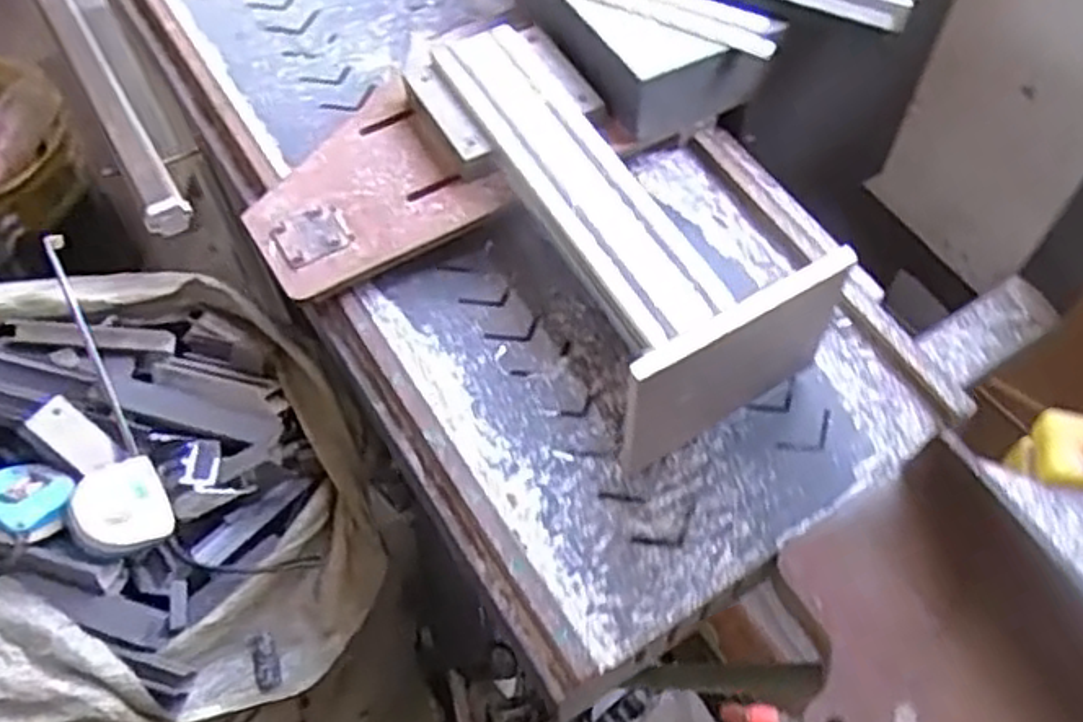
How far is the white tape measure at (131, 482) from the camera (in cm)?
77.0
